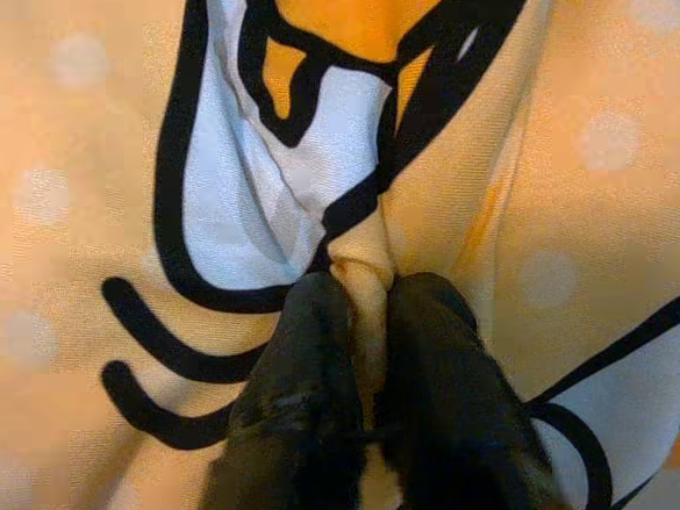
3D dist point x=11, y=167 to point x=65, y=18 = 4 centimeters
point x=205, y=444 distance to camera = 11 centimeters
point x=11, y=167 distance from viewpoint = 10 centimeters
point x=592, y=464 z distance from camera = 11 centimeters
